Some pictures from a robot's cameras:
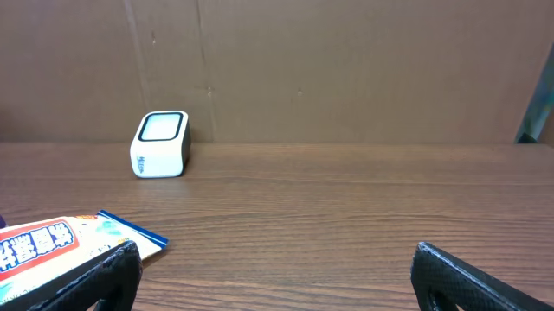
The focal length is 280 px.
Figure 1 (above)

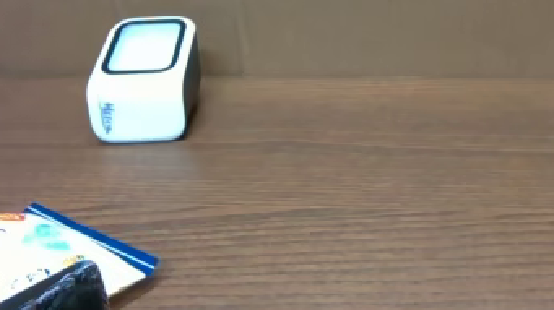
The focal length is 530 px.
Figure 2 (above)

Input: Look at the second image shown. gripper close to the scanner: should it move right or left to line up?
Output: Left
